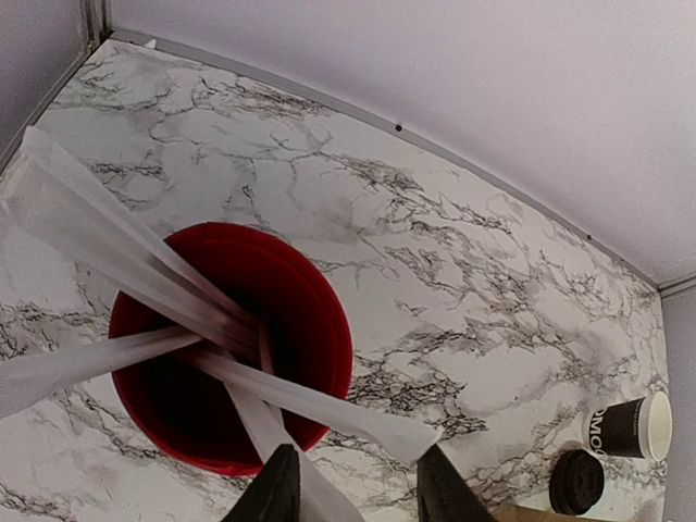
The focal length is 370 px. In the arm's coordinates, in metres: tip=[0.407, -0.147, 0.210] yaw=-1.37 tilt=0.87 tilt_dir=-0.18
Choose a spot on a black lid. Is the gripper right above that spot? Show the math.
Black lid: pixel (576, 489)
Spot straight below the gripper: (307, 440)
Gap right in the image ≈ 0.362 m
Gap up in the image ≈ -0.119 m
Image right, in the arm's axes = (cos(yaw), sin(yaw)) = (cos(-1.37), sin(-1.37)) = (0.199, -0.980)
Image up, in the arm's axes = (-sin(yaw), cos(yaw)) = (0.980, 0.199)
Move = gap right × image right + gap up × image up = 0.362 × (0.199, -0.980) + (-0.119) × (0.980, 0.199) = (-0.045, -0.378) m
Goal = tip + move = (0.407, -0.147) + (-0.045, -0.378) = (0.362, -0.525) m
Distance to move = √((-0.045)² + (-0.378)²) = 0.381 m
Lined up (within 0.02 m)? 0.381 ≥ 0.02, so no
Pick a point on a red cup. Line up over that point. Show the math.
Red cup: pixel (215, 245)
Spot straight below the gripper: (307, 440)
Gap right in the image ≈ -0.043 m
Gap up in the image ≈ 0.083 m
Image right, in the arm's axes = (cos(yaw), sin(yaw)) = (cos(-1.37), sin(-1.37)) = (0.199, -0.980)
Image up, in the arm's axes = (-sin(yaw), cos(yaw)) = (0.980, 0.199)
Move = gap right × image right + gap up × image up = -0.043 × (0.199, -0.980) + 0.083 × (0.980, 0.199) = (0.073, 0.059) m
Goal = tip + move = (0.407, -0.147) + (0.073, 0.059) = (0.480, -0.088) m
Distance to move = √(0.073² + 0.059²) = 0.094 m
Lined up to begin with (within 0.02 m)? 0.094 ≥ 0.02, so no
